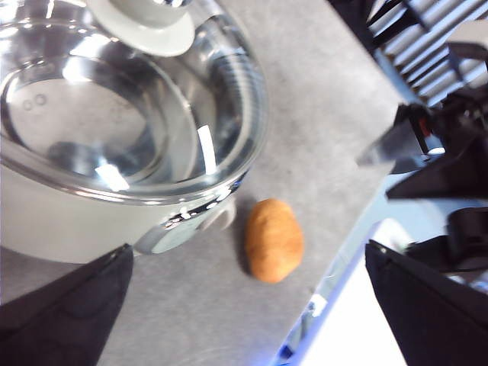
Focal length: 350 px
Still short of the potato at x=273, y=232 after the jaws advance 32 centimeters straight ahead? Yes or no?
no
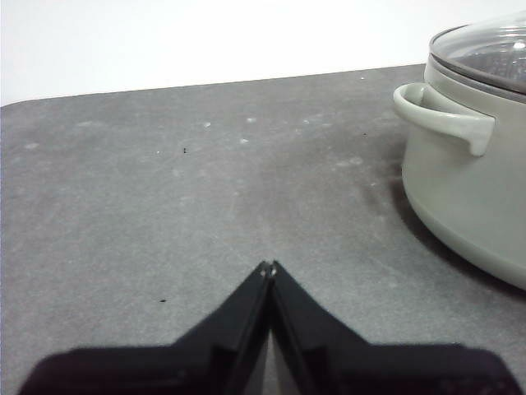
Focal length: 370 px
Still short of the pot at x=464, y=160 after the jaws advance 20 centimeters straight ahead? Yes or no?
no
